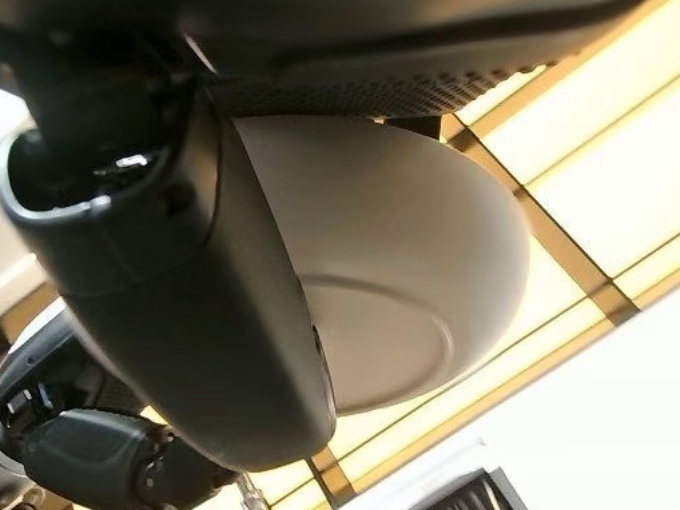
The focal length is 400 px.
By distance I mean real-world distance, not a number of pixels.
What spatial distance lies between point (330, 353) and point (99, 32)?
85 mm

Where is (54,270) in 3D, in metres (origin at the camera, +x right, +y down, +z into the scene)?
(-0.040, 0.002, 0.055)

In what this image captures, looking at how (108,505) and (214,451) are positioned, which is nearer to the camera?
(214,451)

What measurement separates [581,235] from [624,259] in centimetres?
8.5

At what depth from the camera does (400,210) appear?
93mm

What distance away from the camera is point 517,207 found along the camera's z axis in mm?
119

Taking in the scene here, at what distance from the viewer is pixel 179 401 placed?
0.220 ft

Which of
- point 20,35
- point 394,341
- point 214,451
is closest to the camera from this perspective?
point 20,35

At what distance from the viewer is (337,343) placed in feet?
0.348

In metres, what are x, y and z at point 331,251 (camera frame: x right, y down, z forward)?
(-0.002, -0.001, 0.089)

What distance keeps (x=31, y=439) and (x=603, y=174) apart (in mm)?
994

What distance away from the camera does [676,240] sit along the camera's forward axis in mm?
809

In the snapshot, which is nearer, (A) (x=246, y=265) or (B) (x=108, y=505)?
(A) (x=246, y=265)

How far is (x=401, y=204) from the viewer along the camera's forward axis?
93 millimetres

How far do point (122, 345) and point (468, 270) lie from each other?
0.260 ft

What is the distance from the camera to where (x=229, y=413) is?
2.79 inches

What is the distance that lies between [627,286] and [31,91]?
0.947 metres

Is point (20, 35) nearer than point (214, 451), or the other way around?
point (20, 35)

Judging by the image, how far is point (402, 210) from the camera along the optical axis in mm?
94

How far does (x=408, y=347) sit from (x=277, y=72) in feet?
0.251

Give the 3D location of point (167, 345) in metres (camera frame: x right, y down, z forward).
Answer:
(-0.026, 0.014, 0.060)

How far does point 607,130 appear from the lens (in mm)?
897

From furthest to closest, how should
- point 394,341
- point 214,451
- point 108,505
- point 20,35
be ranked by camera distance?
point 108,505
point 394,341
point 214,451
point 20,35
